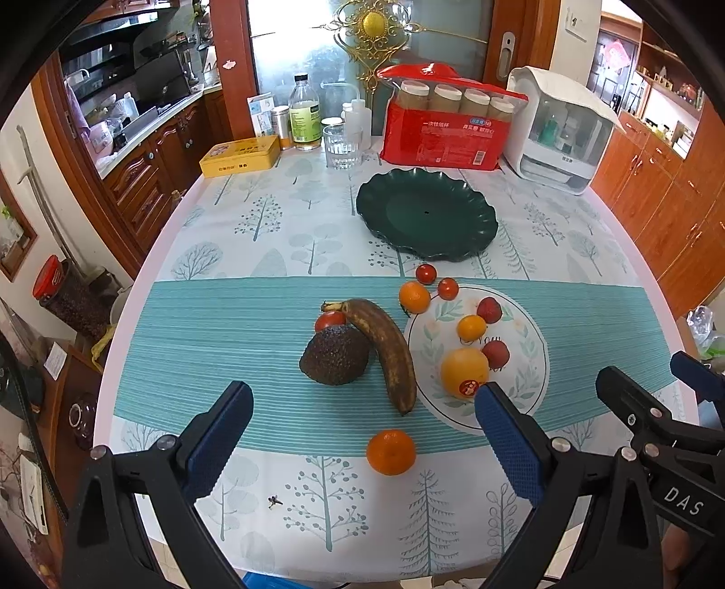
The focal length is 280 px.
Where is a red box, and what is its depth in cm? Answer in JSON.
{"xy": [416, 137], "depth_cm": 49.0}
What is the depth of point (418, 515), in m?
0.220
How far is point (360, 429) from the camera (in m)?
0.273
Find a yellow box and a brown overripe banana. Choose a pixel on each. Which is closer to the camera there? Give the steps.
Yellow box: pixel (253, 154), depth ~ 51.9 cm
Brown overripe banana: pixel (363, 313), depth ~ 31.3 cm
Compare the depths: 31.3 < 51.9
Closer: brown overripe banana
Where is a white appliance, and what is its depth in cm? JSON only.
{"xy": [557, 142], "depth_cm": 45.7}
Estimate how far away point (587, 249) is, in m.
0.437
